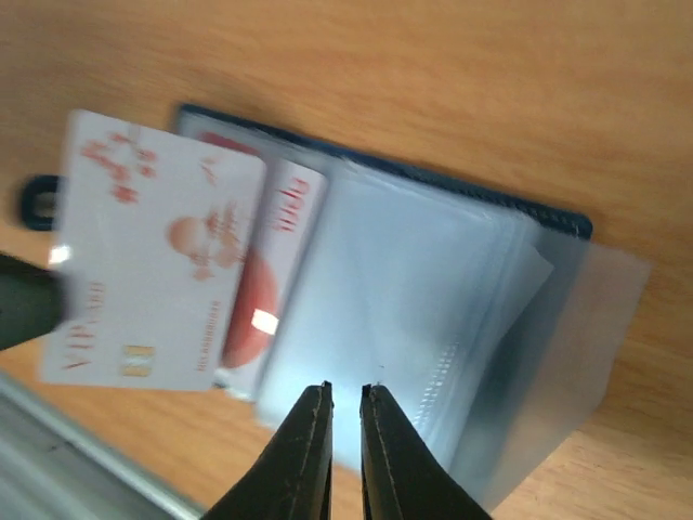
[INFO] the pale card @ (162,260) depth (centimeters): 14
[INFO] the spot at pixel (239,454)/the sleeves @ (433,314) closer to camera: sleeves @ (433,314)
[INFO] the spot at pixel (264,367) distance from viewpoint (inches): 6
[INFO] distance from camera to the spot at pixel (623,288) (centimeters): 12
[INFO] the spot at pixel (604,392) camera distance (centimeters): 12
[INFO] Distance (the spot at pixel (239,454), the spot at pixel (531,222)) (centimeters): 14
